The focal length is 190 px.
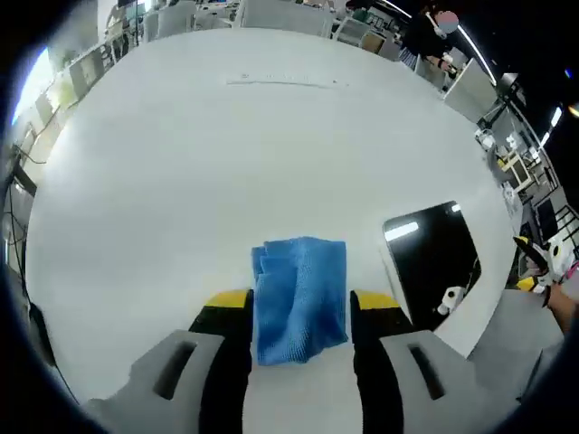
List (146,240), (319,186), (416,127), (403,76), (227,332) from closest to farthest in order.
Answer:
1. (227,332)
2. (146,240)
3. (319,186)
4. (416,127)
5. (403,76)

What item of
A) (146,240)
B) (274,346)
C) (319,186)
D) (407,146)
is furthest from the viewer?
(407,146)

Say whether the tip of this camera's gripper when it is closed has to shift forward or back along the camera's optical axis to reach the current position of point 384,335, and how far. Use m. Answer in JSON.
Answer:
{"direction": "back", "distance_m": 0.061}

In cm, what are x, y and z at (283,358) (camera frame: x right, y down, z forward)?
(-1.1, 11.2, 11.7)

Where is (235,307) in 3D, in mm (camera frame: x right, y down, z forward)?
(-32, 49, 88)

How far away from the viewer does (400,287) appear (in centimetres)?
18.9

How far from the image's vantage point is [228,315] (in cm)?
8.1

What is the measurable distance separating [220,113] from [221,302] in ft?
0.88

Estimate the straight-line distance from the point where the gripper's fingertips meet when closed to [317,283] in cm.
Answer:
3.8

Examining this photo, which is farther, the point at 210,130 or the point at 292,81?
the point at 292,81

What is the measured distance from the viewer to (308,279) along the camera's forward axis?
0.15 metres

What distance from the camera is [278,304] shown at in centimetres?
14.5

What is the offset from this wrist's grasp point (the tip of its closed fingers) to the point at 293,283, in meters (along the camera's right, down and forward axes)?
(-0.001, 0.009, 0.031)

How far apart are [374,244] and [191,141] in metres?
0.27

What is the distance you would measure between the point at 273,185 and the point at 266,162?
3.5cm

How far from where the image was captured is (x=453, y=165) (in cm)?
36.7

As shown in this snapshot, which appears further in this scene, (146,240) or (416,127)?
(416,127)

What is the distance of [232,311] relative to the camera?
8.4cm

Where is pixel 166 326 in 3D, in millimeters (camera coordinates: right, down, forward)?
(-120, 104, 122)

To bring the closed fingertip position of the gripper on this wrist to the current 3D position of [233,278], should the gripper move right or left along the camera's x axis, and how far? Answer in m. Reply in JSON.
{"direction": "left", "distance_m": 0.055}

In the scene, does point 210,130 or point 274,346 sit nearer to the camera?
point 274,346

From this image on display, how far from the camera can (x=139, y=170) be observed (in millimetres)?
180

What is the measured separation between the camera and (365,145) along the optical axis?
0.28 meters

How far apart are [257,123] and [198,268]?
8.17 inches

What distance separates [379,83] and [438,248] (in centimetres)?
54.4

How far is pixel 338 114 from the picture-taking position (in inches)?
12.18

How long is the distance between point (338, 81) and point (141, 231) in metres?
0.50
